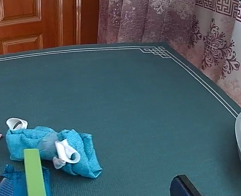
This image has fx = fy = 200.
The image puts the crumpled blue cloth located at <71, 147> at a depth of 16.4 centimeters.
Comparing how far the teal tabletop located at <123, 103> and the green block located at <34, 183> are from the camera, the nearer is the green block.
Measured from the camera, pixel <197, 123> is 31.2 centimeters away.
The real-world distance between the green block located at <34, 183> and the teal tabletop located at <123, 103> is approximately 21.3 centimeters.
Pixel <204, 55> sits 52.7 centimeters from the camera.
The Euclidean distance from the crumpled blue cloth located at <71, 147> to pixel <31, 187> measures 4.9 centimeters.
